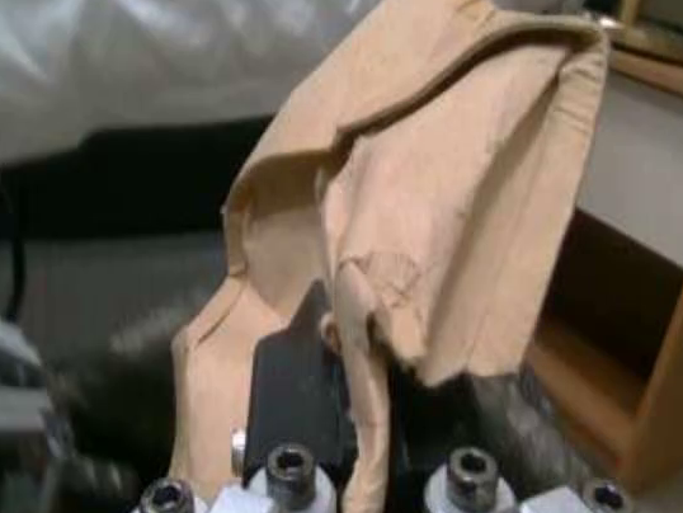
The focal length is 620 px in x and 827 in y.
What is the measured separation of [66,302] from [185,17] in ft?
0.89

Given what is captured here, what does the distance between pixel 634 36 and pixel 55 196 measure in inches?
31.20

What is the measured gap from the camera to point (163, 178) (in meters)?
0.69

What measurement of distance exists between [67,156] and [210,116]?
0.15 m

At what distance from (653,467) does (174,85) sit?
30.74 inches

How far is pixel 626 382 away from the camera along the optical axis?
1.06 meters

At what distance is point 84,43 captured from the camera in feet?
1.87

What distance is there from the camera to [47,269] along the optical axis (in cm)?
65.2

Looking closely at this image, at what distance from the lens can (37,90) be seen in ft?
1.82

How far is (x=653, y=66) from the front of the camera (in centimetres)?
84.0

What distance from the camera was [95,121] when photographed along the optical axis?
0.59 m

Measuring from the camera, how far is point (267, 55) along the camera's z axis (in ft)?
2.25

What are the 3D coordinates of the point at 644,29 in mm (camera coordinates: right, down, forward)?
(428, -240, 928)

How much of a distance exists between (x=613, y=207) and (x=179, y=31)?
62.9cm

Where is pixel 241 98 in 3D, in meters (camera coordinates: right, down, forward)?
(-0.111, -0.129, 0.682)

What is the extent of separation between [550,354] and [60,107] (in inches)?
33.63

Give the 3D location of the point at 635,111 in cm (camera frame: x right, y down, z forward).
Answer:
(38.9, -14.4, 86.3)

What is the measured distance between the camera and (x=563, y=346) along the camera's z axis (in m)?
1.13
